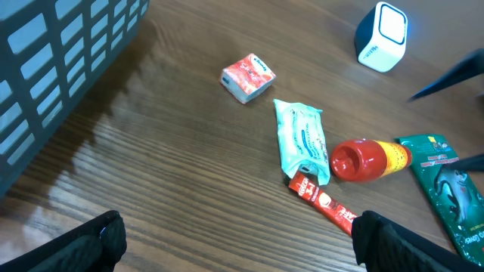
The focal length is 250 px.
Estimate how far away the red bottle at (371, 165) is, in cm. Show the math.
Actual span ≈ 5.5 cm
Edges: (371, 140), (371, 180)
Apparent span = 180 − 140 = 40 px
Depth = focal length × actual span / apparent span = 250 × 5.5 / 40 = 34.4 cm
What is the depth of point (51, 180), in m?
0.231
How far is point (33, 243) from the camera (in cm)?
20.5
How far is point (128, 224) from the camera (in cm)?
23.7
